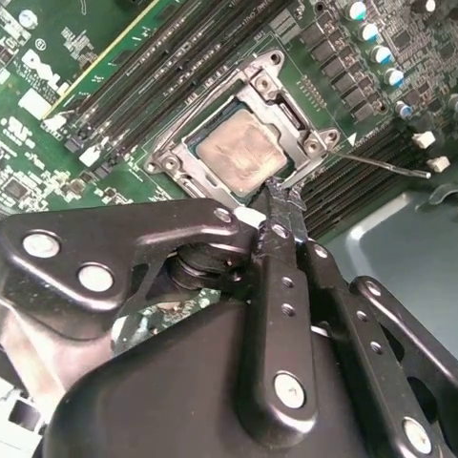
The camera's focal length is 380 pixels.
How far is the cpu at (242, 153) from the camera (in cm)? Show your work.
Physical size ≈ 4.1 cm
Opposite edges: (219, 178), (268, 128)
Apparent size = sqrt((268 - 219)^2 + (178 - 128)^2) = 70 px
Depth = focal length * physical size / apparent size = 380 * 4.1 / 70 = 22.3 cm
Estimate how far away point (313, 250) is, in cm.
12.8
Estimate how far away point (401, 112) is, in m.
0.212
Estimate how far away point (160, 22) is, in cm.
17.9
